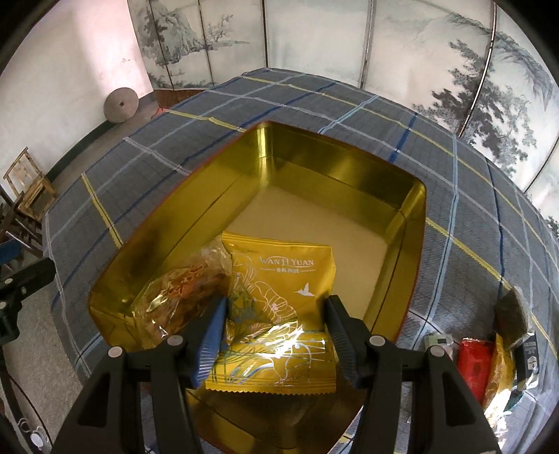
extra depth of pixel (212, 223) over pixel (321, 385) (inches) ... 3.9
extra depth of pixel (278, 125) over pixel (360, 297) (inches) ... 1.6
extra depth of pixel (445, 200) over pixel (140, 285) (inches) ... 2.1
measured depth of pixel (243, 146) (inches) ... 7.6
